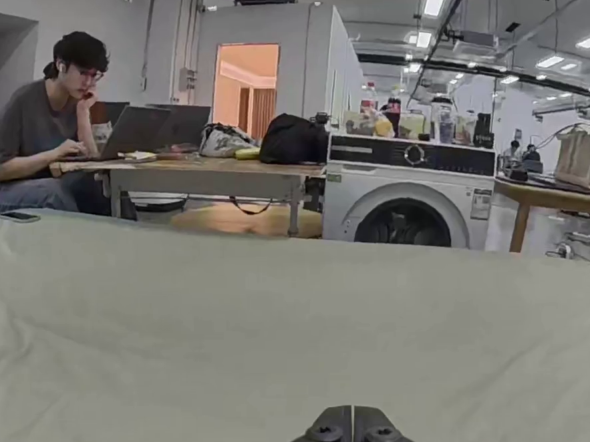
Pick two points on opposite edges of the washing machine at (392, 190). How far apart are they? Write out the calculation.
Real span ≈ 58.1 cm
Edge pixels: (326, 186), (491, 198)
Span in the image = √((491 - 326)² + (198 - 186)²) = 165 px
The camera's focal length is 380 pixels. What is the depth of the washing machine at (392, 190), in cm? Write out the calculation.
Depth = focal length · real span / span in the image = 380 · 58.1 / 165 = 133.8 cm
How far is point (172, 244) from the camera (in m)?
0.846
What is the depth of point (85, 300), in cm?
50.6
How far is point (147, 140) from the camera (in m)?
1.282
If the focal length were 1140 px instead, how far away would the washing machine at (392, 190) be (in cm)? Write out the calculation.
Depth = focal length · real span / span in the image = 1140 · 58.1 / 165 = 401.4 cm
